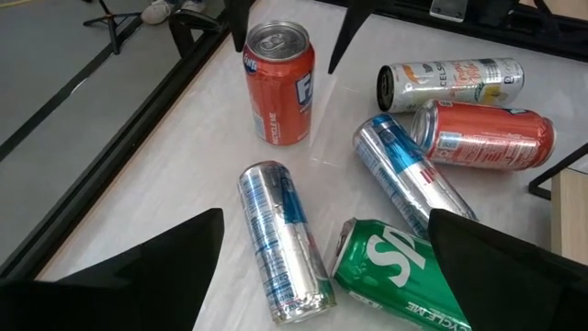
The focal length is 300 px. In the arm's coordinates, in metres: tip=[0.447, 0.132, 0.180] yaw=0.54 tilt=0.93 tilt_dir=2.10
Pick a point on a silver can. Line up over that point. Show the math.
Silver can: at (295, 279)
Spot straight below the gripper: (309, 289)
Error right in the picture ~ -0.011 m
Error up in the picture ~ 0.008 m
Picture right, in the arm's axes = (cos(yaw), sin(yaw)) = (cos(0.54), sin(0.54)) = (0.858, 0.514)
Picture up, in the arm's axes = (-sin(yaw), cos(yaw)) = (-0.514, 0.858)
Move = error right * picture right + error up * picture up = -0.011 * (0.858, 0.514) + 0.008 * (-0.514, 0.858) = (-0.014, 0.001) m
Goal = tip + move = (0.447, 0.132) + (-0.014, 0.001) = (0.433, 0.133) m
Length of the move = sqrt((-0.014)**2 + 0.001**2) = 0.014 m
Lined up before moving (within 0.02 m)? 0.014 < 0.02, so yes
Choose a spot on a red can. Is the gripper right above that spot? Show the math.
Red can: at (278, 51)
Spot straight below the gripper: (309, 289)
Error right in the picture ~ -0.025 m
Error up in the picture ~ 0.172 m
Picture right, in the arm's axes = (cos(yaw), sin(yaw)) = (cos(0.54), sin(0.54)) = (0.858, 0.514)
Picture up, in the arm's axes = (-sin(yaw), cos(yaw)) = (-0.514, 0.858)
Move = error right * picture right + error up * picture up = -0.025 * (0.858, 0.514) + 0.172 * (-0.514, 0.858) = (-0.110, 0.135) m
Goal = tip + move = (0.447, 0.132) + (-0.110, 0.135) = (0.337, 0.267) m
Length of the move = sqrt((-0.110)**2 + 0.135**2) = 0.174 m
Lined up (within 0.02 m)? 0.174 >= 0.02, so no
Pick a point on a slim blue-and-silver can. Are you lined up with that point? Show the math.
Slim blue-and-silver can: at (419, 189)
Spot straight below the gripper: (309, 289)
Error right in the picture ~ 0.100 m
Error up in the picture ~ 0.085 m
Picture right, in the arm's axes = (cos(yaw), sin(yaw)) = (cos(0.54), sin(0.54)) = (0.858, 0.514)
Picture up, in the arm's axes = (-sin(yaw), cos(yaw)) = (-0.514, 0.858)
Move = error right * picture right + error up * picture up = 0.100 * (0.858, 0.514) + 0.085 * (-0.514, 0.858) = (0.042, 0.124) m
Goal = tip + move = (0.447, 0.132) + (0.042, 0.124) = (0.489, 0.256) m
Length of the move = sqrt(0.042**2 + 0.124**2) = 0.131 m
Lined up (within 0.02 m)? 0.131 >= 0.02, so no
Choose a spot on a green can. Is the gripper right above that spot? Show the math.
Green can: at (387, 271)
Spot straight below the gripper: (309, 289)
Error right in the picture ~ 0.055 m
Error up in the picture ~ 0.010 m
Picture right, in the arm's axes = (cos(yaw), sin(yaw)) = (cos(0.54), sin(0.54)) = (0.858, 0.514)
Picture up, in the arm's axes = (-sin(yaw), cos(yaw)) = (-0.514, 0.858)
Move = error right * picture right + error up * picture up = 0.055 * (0.858, 0.514) + 0.010 * (-0.514, 0.858) = (0.042, 0.037) m
Goal = tip + move = (0.447, 0.132) + (0.042, 0.037) = (0.489, 0.169) m
Length of the move = sqrt(0.042**2 + 0.037**2) = 0.056 m
Lined up (within 0.02 m)? 0.056 >= 0.02, so no
